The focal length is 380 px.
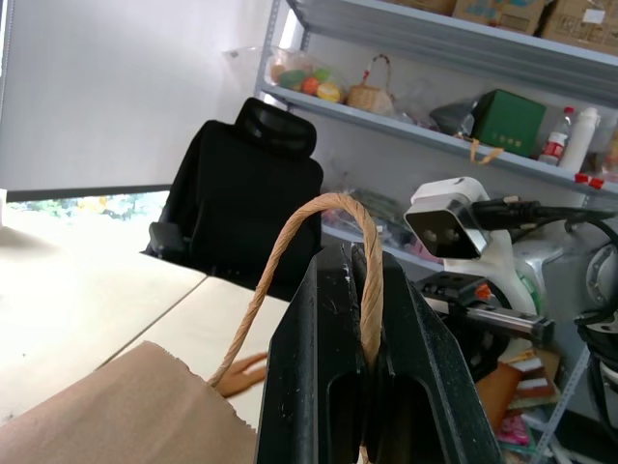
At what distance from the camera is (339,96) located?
4.496 ft

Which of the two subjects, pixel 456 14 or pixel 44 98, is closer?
pixel 44 98

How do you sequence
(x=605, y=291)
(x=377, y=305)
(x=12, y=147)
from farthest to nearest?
(x=12, y=147) → (x=605, y=291) → (x=377, y=305)

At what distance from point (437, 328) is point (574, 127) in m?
1.492

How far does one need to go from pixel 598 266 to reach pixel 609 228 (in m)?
0.031

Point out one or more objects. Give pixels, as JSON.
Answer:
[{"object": "twine handle", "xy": [281, 239]}]

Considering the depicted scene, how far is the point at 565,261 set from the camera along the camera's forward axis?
0.261m

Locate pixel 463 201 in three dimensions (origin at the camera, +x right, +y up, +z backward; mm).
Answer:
(92, 18, -225)

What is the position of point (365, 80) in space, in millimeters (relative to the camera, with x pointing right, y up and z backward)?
(204, 549, -1369)

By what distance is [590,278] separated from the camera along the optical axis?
0.266 meters

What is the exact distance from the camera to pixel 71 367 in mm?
358

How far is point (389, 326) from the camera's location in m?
0.064

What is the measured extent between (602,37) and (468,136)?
45.8 cm

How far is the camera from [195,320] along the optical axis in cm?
51.5

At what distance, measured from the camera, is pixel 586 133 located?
47.99 inches

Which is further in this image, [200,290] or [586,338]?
[200,290]

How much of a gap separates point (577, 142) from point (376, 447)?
148.5 centimetres

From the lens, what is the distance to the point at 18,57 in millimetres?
785
